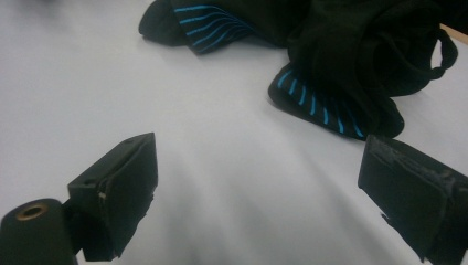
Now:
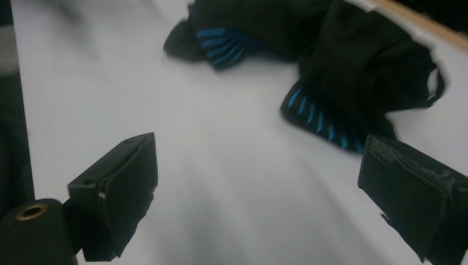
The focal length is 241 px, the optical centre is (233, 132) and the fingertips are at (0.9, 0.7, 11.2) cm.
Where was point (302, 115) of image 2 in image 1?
[294, 96]
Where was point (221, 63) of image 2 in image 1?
[203, 45]
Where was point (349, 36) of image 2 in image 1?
[343, 4]
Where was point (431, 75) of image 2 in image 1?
[435, 46]
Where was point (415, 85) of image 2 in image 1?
[420, 57]
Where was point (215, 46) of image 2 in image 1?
[196, 26]
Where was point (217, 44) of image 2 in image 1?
[198, 23]
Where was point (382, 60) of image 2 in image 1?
[383, 22]
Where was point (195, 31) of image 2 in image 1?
[173, 7]
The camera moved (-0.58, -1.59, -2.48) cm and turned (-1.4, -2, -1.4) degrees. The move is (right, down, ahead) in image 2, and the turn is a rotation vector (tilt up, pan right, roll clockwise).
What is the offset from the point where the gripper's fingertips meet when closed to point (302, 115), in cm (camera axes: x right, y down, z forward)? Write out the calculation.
Same point in image 1: (294, 96)
Lens distortion: small
Corrected for the turn = (294, 96) rotated by (1.4, 2, 1.4) degrees = (304, 91)
Parallax in y = 91 − 115 = -24 px
Pixels from centre = 91 − 132 = -41 px
Depth = (focal length × move down − pixels from centre × move ahead) ÷ parallax = (241 × (-1.59) − (-41) × (-2.48)) ÷ (-24) = (-383.19 − 101.68) ÷ (-24) = -484.87 ÷ (-24) = 20.2 cm
Right of the camera = (x − centre x) × depth ÷ focal length = (302 − 233) × 20.2 ÷ 241 = 5.8 cm
Down from the camera = (y − centre y) × depth ÷ focal length = (115 − 132) × 20.2 ÷ 241 = -1.4 cm
Offset = (right, down, depth) − fingertips = (5.8, -1.4, 20.2) − (0.9, 0.7, 11.2) = (4.9, -2.1, 9.0) cm
Is that point where the fingertips would close? no
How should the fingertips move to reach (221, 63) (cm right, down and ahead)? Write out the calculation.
Same point in image 1: (203, 45)
Lens distortion: small
Corrected for the turn = (203, 45) rotated by (1.4, 2, 1.4) degrees = (213, 38)
Parallax in y = 38 − 63 = -25 px
Pixels from centre = 38 − 132 = -94 px
Depth = (focal length × move down − pixels from centre × move ahead) ÷ parallax = (241 × (-1.59) − (-94) × (-2.48)) ÷ (-25) = (-383.19 − 233.12) ÷ (-25) = -616.31 ÷ (-25) = 24.7 cm
Right of the camera = (x − centre x) × depth ÷ focal length = (221 − 233) × 24.7 ÷ 241 = -1.2 cm
Down from the camera = (y − centre y) × depth ÷ focal length = (63 − 132) × 24.7 ÷ 241 = -7.1 cm
Offset = (right, down, depth) − fingertips = (-1.2, -7.1, 24.7) − (0.9, 0.7, 11.2) = (-2.1, -7.8, 13.5) cm
Is that point where the fingertips would close? no
